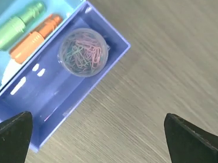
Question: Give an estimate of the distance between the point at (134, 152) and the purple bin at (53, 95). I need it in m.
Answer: ~0.155 metres.

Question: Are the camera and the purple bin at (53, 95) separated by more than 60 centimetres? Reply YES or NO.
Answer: NO.

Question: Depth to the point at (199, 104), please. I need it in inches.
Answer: ~15.1 inches.

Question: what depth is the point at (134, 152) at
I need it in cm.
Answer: ~36.3 centimetres.

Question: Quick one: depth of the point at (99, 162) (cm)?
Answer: ~35.1 centimetres.

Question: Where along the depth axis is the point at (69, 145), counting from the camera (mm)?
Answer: ~338 millimetres.

